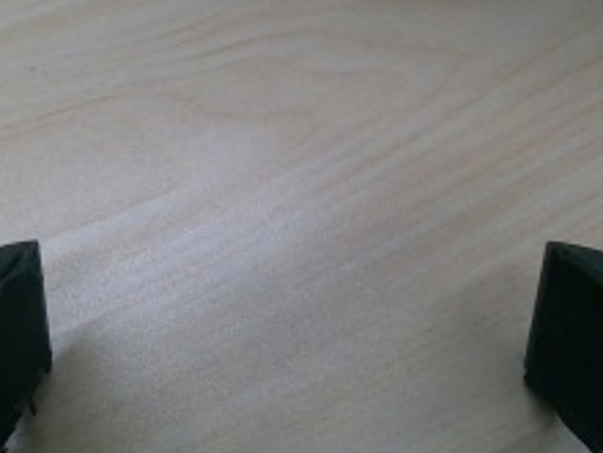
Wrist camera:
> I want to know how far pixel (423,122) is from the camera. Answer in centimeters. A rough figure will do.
13
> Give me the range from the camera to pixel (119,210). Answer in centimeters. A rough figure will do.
12
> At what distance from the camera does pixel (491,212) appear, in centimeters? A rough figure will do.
12
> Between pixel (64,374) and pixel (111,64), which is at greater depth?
pixel (111,64)
